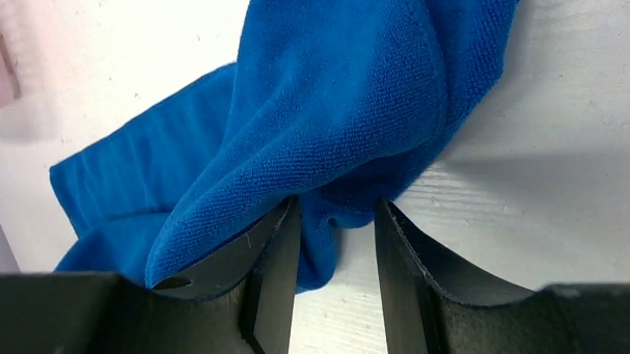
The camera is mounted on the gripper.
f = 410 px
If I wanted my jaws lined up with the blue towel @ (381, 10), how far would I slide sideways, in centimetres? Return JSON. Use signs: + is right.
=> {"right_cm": 1.4}
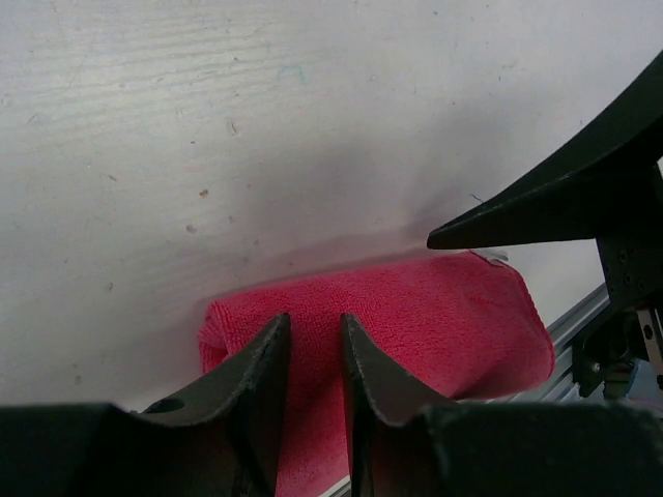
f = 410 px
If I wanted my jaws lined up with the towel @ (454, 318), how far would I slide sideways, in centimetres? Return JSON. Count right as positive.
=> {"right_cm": 5.8}
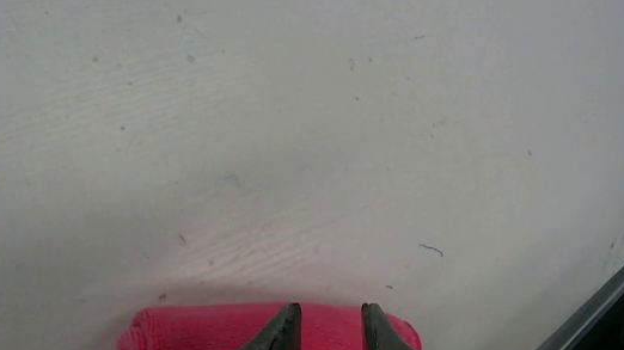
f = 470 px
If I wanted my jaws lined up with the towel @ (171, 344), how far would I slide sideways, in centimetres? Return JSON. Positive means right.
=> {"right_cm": -6.7}
